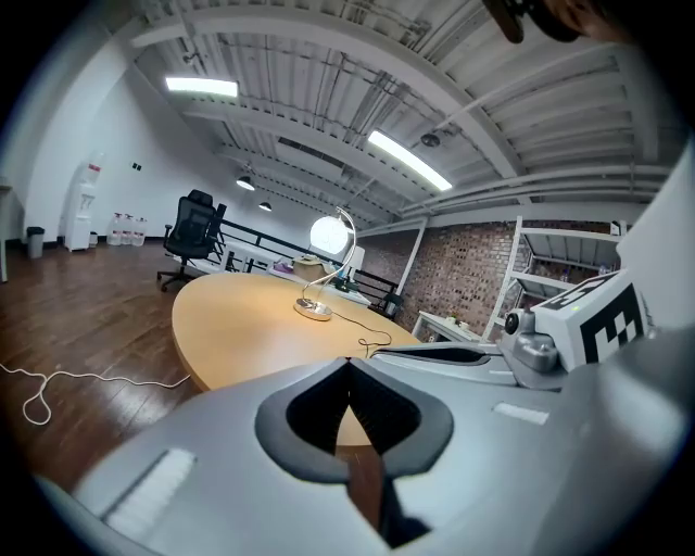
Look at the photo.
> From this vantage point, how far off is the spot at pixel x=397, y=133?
1.80 m
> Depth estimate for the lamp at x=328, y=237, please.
0.52 m
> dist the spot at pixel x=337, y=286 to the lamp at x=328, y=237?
0.85 m
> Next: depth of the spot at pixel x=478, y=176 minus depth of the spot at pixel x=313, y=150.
-0.81 m
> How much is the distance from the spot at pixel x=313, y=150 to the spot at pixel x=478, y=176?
2.90 m
